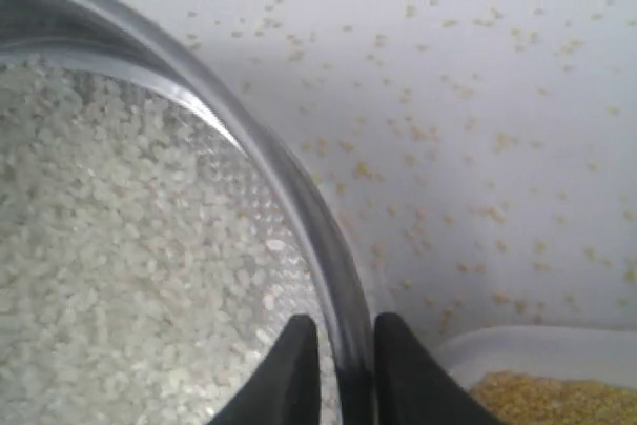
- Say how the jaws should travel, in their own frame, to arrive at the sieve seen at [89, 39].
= Left: 6.7 centimeters, up: 7.1 centimeters and forward: 5.4 centimeters
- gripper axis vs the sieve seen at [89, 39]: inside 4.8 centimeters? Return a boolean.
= False
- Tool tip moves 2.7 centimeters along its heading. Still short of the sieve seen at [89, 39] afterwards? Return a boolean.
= True
